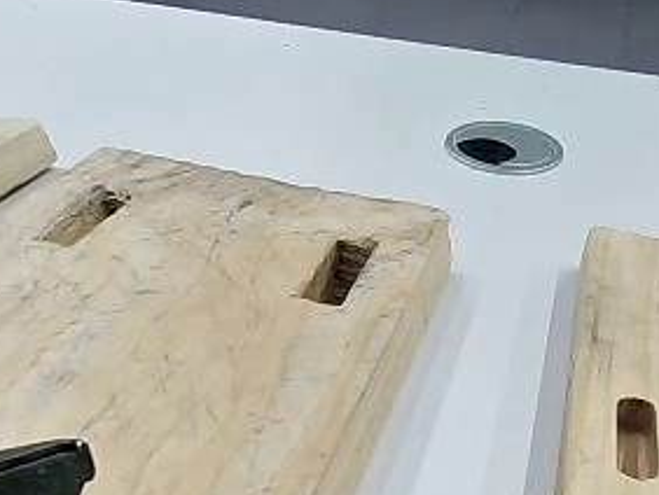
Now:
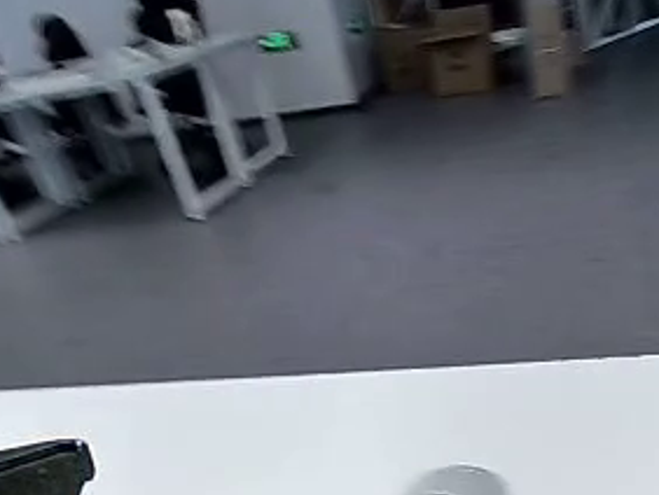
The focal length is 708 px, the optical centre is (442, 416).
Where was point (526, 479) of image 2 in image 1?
[580, 144]
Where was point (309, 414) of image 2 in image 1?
[338, 57]
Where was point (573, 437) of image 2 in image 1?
[621, 122]
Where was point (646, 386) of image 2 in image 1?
out of view
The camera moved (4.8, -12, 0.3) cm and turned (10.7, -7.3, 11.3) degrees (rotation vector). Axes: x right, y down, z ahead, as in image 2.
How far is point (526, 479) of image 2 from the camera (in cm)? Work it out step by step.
In image 1: (580, 144)
Lens distortion: small
Corrected for the turn = (580, 144) rotated by (-10.7, 7.3, -11.3) degrees = (623, 252)
Shift in y = 252 - 479 = -227 px
Pixels from centre = 252 - 416 = -164 px
Depth = (focal length × move down - pixels from centre × move ahead) / shift = (708 × (-12) - (-164) × 0.3) / (-227) = (-8496 - (-49.2)) / (-227) = -8446.8 / (-227) = 37.2 cm
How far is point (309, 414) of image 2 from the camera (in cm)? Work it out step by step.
In image 1: (338, 57)
Lens distortion: small
Corrected for the turn = (338, 57) rotated by (-10.7, 7.3, -11.3) degrees = (382, 230)
Shift in y = 230 - 414 = -184 px
Pixels from centre = 230 - 416 = -186 px
Depth = (focal length × move down - pixels from centre × move ahead) / shift = (708 × (-12) - (-186) × 0.3) / (-184) = (-8496 - (-55.8)) / (-184) = -8440.2 / (-184) = 45.9 cm
